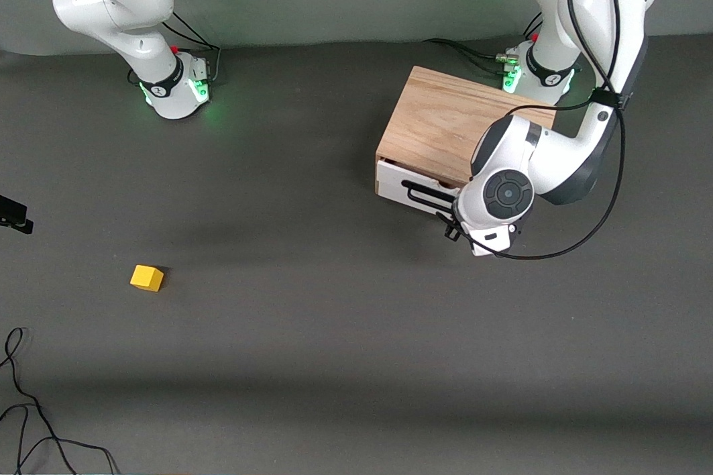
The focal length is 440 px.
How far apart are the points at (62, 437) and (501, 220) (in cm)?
103.7
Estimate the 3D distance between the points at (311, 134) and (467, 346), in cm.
69.2
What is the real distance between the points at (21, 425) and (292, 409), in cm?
60.5
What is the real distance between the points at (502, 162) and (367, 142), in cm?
62.6
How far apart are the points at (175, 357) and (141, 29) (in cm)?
78.8
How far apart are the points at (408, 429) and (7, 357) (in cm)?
95.8
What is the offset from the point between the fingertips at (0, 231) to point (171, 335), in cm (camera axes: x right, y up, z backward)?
12.6, -23.9, -35.5
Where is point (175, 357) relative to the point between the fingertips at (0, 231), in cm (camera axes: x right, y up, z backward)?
14.1, -28.6, -34.1
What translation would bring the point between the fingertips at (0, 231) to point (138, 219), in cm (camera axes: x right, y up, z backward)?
-0.9, 4.3, -47.7
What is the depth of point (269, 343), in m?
1.034
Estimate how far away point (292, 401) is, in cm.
98.7
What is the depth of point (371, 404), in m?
0.977
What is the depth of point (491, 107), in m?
0.984
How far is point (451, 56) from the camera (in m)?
1.305
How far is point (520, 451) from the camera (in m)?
0.930
